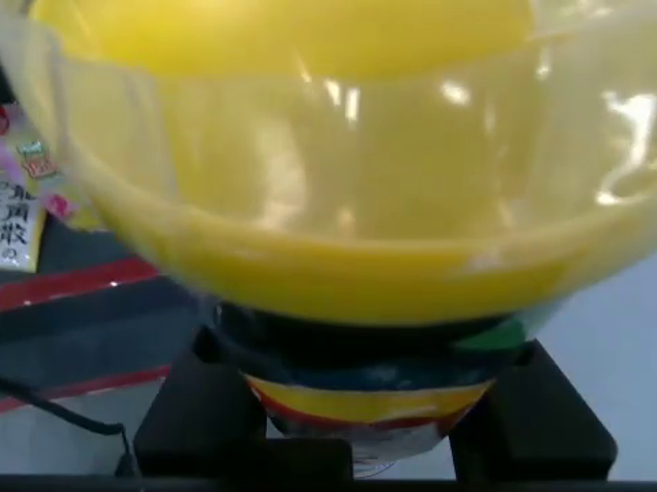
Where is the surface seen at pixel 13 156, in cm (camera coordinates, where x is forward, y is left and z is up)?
(55.1, 40.1, 11.4)

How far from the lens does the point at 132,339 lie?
98.8 cm

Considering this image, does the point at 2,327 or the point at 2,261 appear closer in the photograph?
the point at 2,261

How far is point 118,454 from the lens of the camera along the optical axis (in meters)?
0.942

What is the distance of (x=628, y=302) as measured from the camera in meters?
1.224

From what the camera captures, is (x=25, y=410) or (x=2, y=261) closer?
(x=2, y=261)

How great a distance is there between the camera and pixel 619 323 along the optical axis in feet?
3.925

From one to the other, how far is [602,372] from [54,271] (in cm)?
121.2

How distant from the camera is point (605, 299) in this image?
4.022 ft

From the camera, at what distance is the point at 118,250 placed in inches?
25.32

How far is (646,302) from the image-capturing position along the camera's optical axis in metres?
1.225

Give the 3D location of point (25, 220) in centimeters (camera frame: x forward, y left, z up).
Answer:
(64.6, 45.2, 3.7)

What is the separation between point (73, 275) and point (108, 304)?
0.403 metres

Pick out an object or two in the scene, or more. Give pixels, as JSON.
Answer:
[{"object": "yellow-lidded can", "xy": [352, 163]}]

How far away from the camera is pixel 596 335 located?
1178 millimetres

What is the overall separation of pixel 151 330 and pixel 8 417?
1.241 ft

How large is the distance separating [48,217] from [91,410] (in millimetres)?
532
